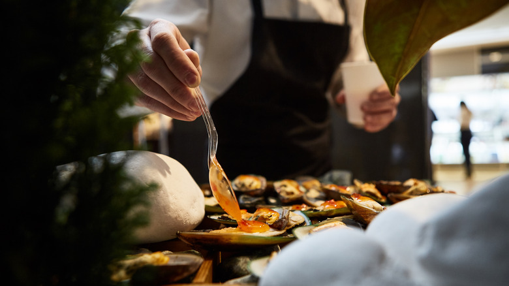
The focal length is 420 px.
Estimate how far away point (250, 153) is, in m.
0.85
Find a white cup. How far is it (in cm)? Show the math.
Pixel: (359, 87)
Opposite edges: (352, 124), (363, 61)
Size in the image = √((363 − 352)² + (124 − 61)²) = 64 px
Physical size ≈ 8.9 cm
Distance from the camera = focal length × physical size / size in the image = 420 × 8.9 / 64 = 58.4 cm
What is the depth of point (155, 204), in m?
0.37
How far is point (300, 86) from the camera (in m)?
0.84
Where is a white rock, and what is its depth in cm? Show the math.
Pixel: (164, 200)
Opposite edges: (59, 166), (203, 217)
Size in the image = √((203 − 59)² + (217 − 166)²) = 153 px
Physical size ≈ 14.0 cm
Distance from the camera = focal length × physical size / size in the image = 420 × 14.0 / 153 = 38.4 cm
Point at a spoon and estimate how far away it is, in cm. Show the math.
Pixel: (222, 178)
Opposite edges: (194, 88), (246, 232)
Size in the image = √((246 − 194)² + (232 − 88)²) = 153 px
Physical size ≈ 15.7 cm
Distance from the camera = focal length × physical size / size in the image = 420 × 15.7 / 153 = 43.1 cm
